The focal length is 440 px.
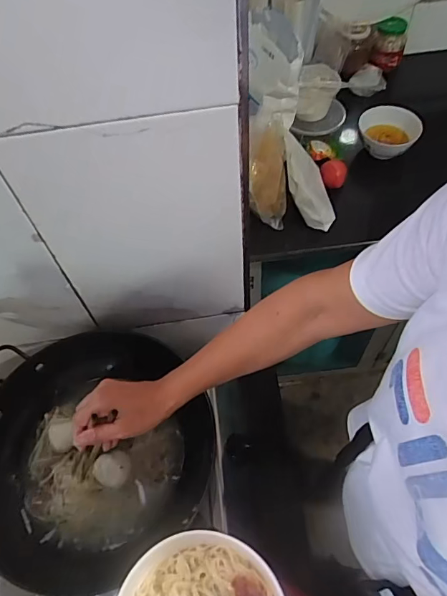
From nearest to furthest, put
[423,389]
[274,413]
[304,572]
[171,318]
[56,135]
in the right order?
[423,389]
[56,135]
[171,318]
[304,572]
[274,413]

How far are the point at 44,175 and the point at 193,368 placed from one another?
0.874 feet

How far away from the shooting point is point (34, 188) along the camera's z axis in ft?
1.576

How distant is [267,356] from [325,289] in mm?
103

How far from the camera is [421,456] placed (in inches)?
13.32

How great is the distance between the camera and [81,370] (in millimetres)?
710

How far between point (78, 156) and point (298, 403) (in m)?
1.251

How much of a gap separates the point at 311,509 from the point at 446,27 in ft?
4.438

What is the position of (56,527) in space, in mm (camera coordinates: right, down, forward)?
(-232, 320, 613)

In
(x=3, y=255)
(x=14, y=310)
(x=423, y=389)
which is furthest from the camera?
(x=14, y=310)

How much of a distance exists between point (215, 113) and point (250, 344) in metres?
0.245

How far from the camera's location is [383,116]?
0.932 meters

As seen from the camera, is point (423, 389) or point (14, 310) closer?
point (423, 389)

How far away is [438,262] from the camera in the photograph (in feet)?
1.080

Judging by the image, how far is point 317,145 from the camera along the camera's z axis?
3.061 feet

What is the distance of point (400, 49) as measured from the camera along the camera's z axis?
3.455 feet

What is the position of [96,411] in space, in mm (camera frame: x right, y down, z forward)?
(-144, 129, 499)

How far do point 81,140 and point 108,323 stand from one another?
1.202 feet

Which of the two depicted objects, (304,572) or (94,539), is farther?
(304,572)

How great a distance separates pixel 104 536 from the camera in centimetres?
60.8

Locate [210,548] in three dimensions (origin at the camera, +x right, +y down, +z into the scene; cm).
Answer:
(-1.2, 24.4, 43.0)

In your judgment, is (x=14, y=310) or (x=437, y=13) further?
(x=437, y=13)

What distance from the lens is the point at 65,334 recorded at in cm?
75.2
